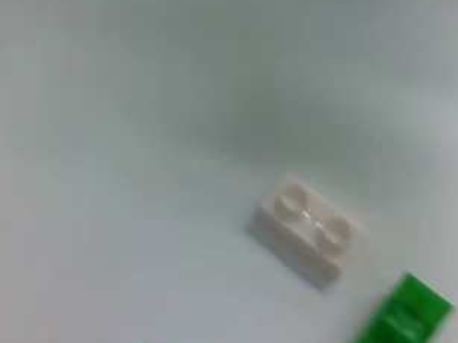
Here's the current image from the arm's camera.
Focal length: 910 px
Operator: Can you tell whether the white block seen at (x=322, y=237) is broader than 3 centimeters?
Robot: No.
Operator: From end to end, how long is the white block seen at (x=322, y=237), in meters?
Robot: 0.029 meters.
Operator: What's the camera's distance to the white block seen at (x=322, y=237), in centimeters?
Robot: 27.0 centimeters.
